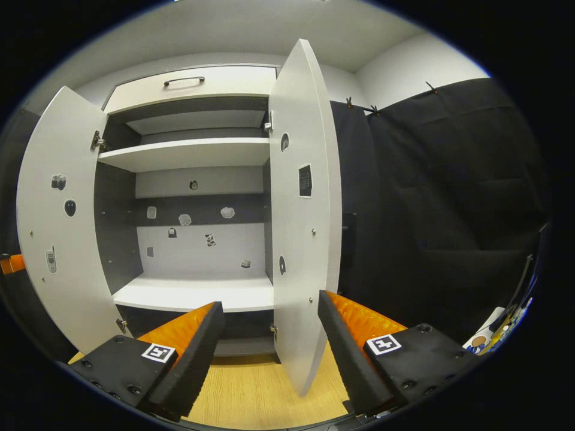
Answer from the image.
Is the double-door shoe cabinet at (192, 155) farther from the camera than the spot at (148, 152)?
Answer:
Yes
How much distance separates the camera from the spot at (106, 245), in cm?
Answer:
36.8 centimeters.
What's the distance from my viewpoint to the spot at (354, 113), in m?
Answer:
Around 1.096 meters.
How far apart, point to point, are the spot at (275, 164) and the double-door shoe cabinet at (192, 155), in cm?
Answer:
The distance is about 28.1 centimeters.
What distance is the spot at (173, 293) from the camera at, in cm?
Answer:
Close to 47.6 centimeters.
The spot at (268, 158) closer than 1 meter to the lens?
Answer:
Yes
